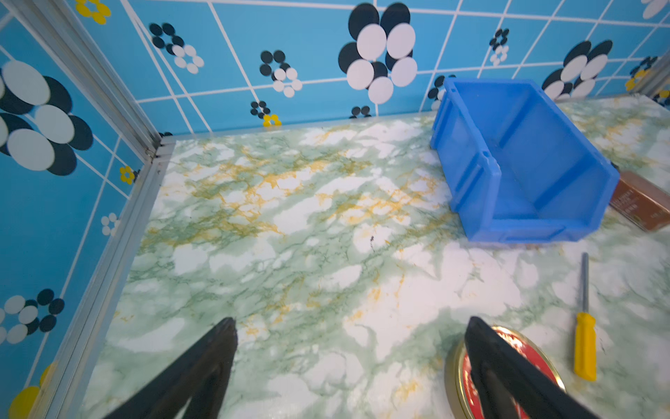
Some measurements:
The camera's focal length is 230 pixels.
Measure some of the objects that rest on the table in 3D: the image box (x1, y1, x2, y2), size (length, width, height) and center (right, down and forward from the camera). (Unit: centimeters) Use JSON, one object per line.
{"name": "yellow screwdriver", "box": [574, 252, 596, 381], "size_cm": [16.2, 2.5, 1.6], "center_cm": [31.0, 11.3, 28.3]}

